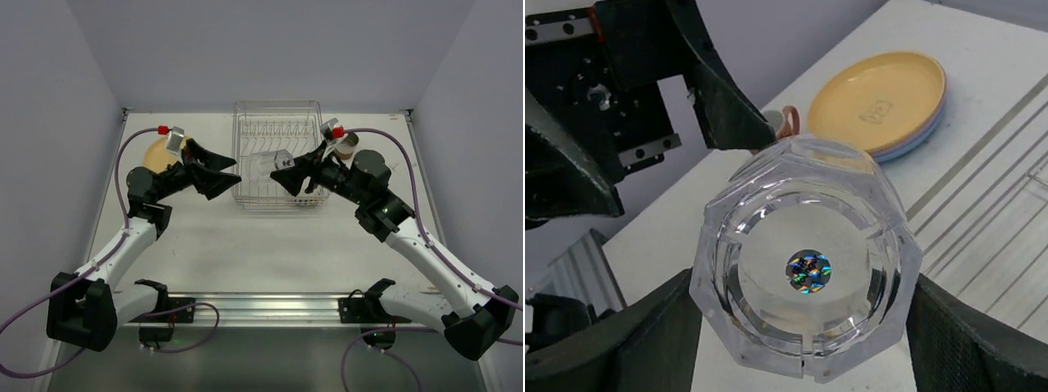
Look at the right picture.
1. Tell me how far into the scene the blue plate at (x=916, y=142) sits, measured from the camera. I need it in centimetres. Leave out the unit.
56.6
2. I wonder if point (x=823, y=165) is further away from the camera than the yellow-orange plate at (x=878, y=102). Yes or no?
no
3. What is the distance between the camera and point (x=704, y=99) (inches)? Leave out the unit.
10.9
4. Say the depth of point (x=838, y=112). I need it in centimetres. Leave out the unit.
66.3
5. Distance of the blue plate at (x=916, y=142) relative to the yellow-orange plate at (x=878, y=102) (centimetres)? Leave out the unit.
10.5
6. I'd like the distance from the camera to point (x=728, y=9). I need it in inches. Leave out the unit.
28.4
